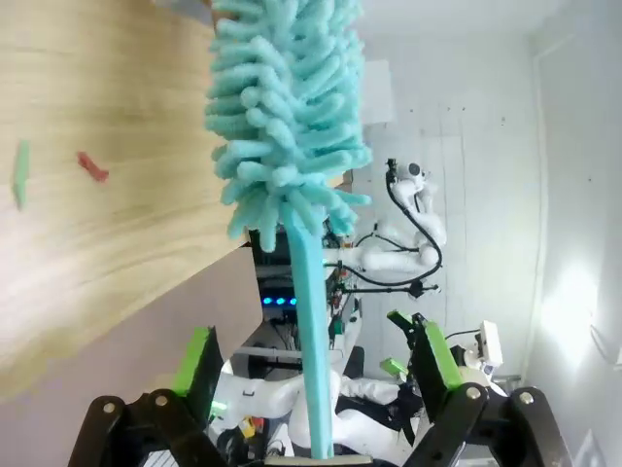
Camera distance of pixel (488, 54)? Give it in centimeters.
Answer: 262.7 cm
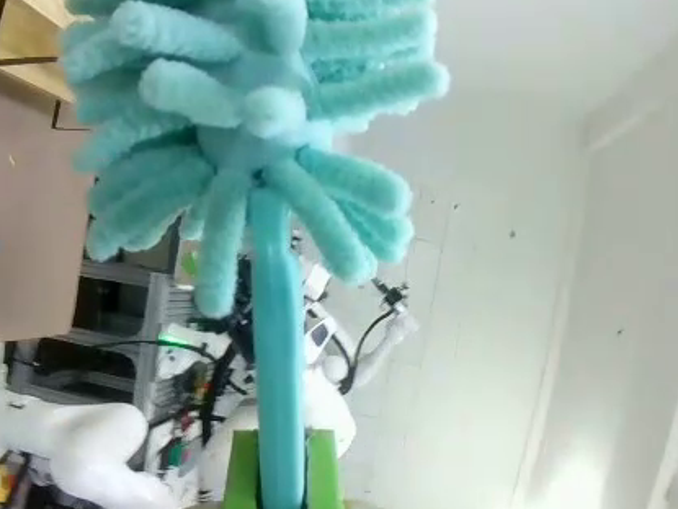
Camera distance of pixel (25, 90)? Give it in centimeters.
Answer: 93.7 cm
